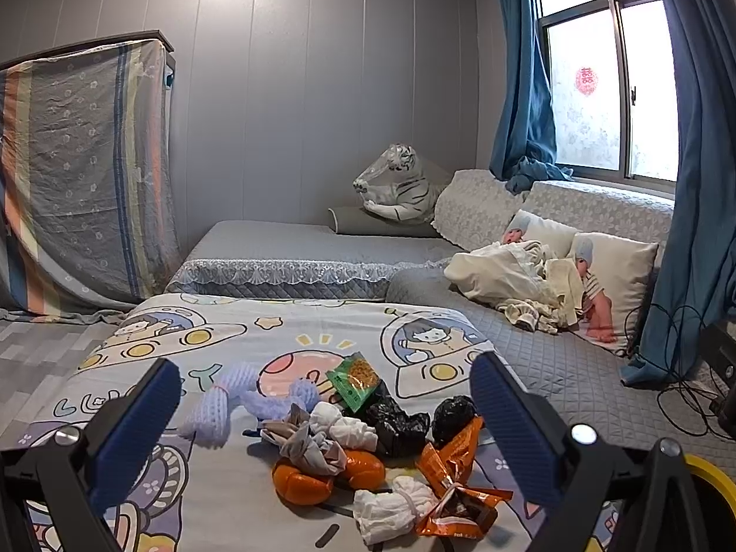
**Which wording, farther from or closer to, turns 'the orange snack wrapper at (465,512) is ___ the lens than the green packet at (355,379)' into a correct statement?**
closer to

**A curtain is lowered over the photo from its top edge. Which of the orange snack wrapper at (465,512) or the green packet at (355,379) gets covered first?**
the green packet

